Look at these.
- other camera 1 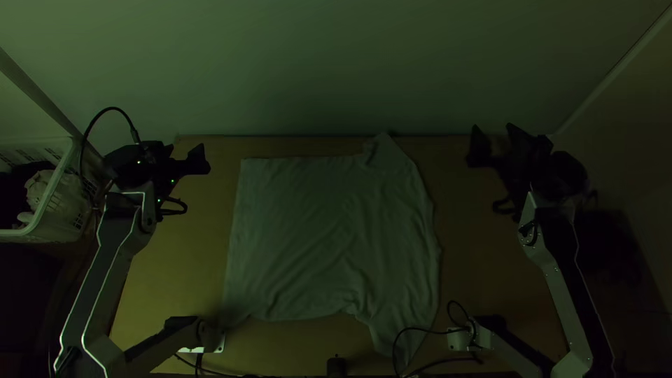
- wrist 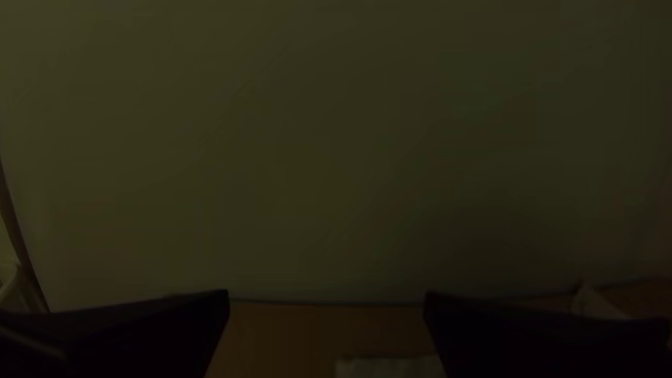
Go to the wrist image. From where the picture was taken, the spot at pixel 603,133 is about 16.2 inches away.
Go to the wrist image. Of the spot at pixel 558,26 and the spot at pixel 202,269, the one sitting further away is the spot at pixel 202,269.
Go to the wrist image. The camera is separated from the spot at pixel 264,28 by 13.2 inches.
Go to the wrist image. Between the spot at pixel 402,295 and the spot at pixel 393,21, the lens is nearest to the spot at pixel 393,21.
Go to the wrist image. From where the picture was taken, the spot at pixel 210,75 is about 13.9 inches away.
